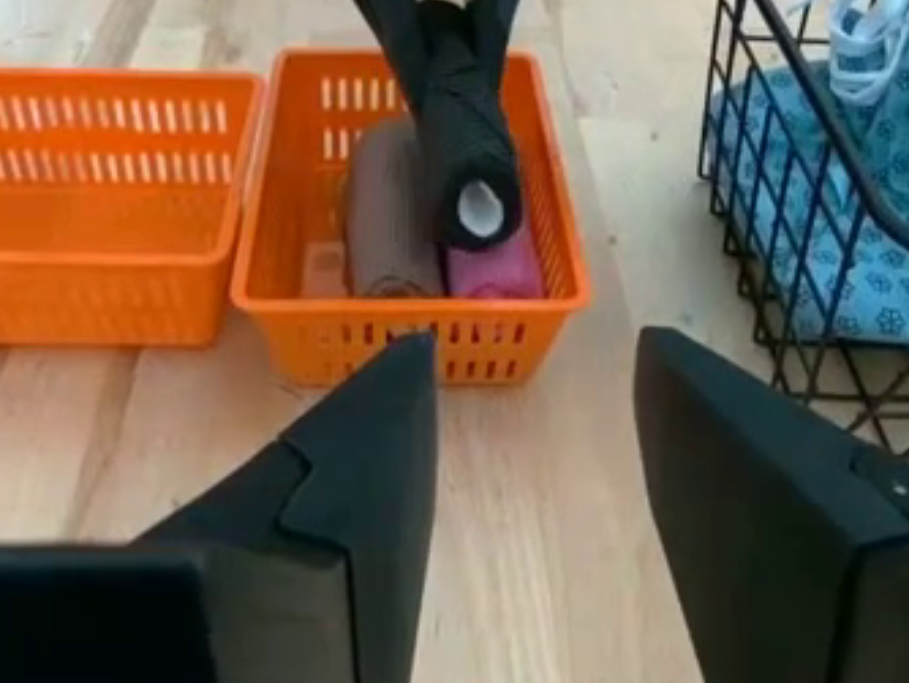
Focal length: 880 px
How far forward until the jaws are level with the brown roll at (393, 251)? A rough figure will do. 20 centimetres.
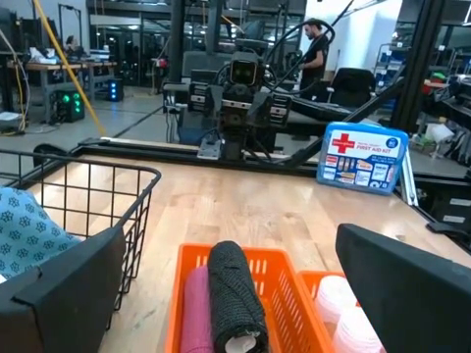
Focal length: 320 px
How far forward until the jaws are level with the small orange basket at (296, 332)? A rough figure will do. 11 centimetres.
